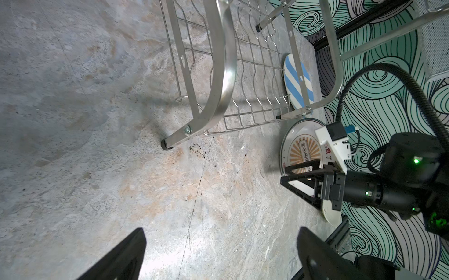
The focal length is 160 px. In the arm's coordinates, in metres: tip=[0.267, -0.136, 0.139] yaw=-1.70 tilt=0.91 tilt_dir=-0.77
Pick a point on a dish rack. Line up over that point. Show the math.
Dish rack: at (229, 49)
Where the gripper would land: (154, 207)
Gap right in the image ≈ -0.005 m, ignoring height (the point only appears right of the landing spot because of the viewpoint)
Gap up in the image ≈ 0.107 m
Image right, in the arm's axes = (cos(yaw), sin(yaw)) = (cos(-1.70), sin(-1.70)) = (-0.129, -0.992)
Image up, in the arm's axes = (-sin(yaw), cos(yaw)) = (0.992, -0.129)
Move = gap right · image right + gap up · image up = -0.005 · (-0.129, -0.992) + 0.107 · (0.992, -0.129) = (0.107, -0.009) m
Goal = tip + move = (0.267, -0.136) + (0.107, -0.009) = (0.374, -0.145) m
Length of the move = √(0.107² + (-0.009)²) = 0.107 m
Already lined up (within 0.02 m)? 0.107 ≥ 0.02, so no
